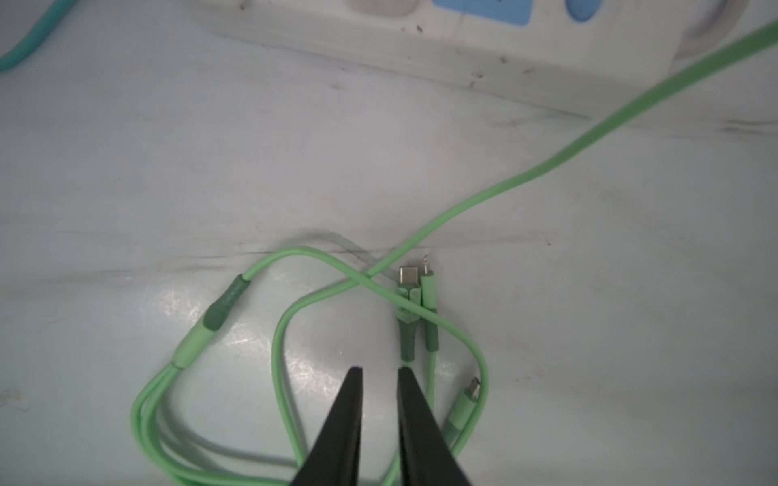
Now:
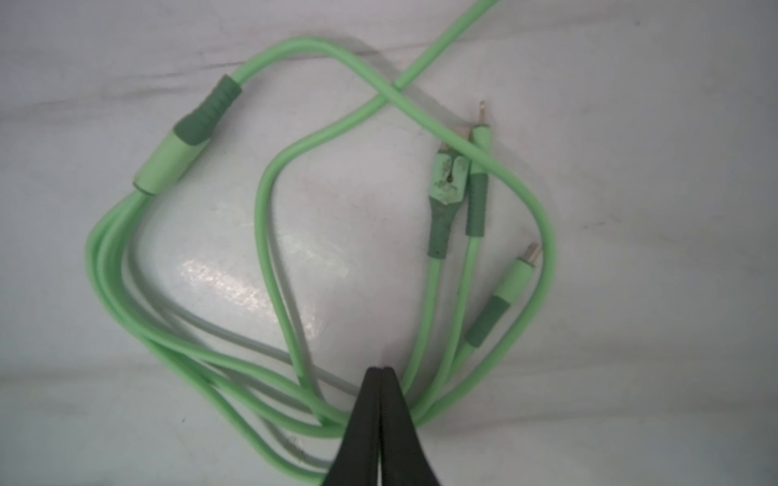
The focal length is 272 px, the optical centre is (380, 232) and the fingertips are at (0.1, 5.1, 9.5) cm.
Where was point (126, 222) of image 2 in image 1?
[164, 391]
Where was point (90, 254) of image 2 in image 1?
[135, 420]
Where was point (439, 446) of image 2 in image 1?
out of view
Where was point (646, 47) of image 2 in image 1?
[556, 260]
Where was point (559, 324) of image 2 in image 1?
[498, 453]
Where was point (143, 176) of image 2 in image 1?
[177, 357]
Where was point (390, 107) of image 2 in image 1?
[362, 287]
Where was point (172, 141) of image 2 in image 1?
[199, 329]
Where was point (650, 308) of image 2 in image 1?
[565, 439]
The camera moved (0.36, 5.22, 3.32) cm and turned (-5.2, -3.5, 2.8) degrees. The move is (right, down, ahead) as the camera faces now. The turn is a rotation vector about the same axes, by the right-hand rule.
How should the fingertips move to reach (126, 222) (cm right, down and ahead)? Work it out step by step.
In image 1: (164, 391)
Lens distortion: small, but non-square pixels can throw off triangulation
Depth ~ 8.9 cm
Right of the camera = (x - centre x) * depth / focal length = (126 - 380) * 8.9 / 272 = -8.3 cm
Down from the camera = (y - centre y) * depth / focal length = (222 - 232) * 8.9 / 272 = -0.3 cm
Offset = (right, down, depth) - fingertips = (-8.3, -0.3, 8.9) - (0.1, 5.1, 9.5) = (-8.4, -5.4, -0.6) cm
Between the fingers? no
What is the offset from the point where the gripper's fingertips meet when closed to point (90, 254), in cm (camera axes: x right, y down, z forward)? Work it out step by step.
In image 1: (135, 420)
Lens distortion: small, but non-square pixels can throw off triangulation
Depth ~ 8.9 cm
Right of the camera = (x - centre x) * depth / focal length = (90 - 380) * 8.9 / 272 = -9.5 cm
Down from the camera = (y - centre y) * depth / focal length = (254 - 232) * 8.9 / 272 = 0.7 cm
Offset = (right, down, depth) - fingertips = (-9.5, 0.7, 8.9) - (0.1, 5.1, 9.5) = (-9.6, -4.4, -0.6) cm
Between the fingers? no
